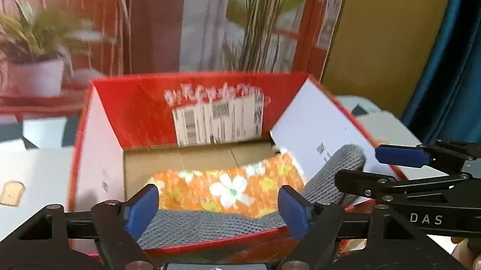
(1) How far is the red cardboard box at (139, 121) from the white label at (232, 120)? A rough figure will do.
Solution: About 13 cm
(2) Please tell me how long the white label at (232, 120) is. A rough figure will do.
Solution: About 13 cm
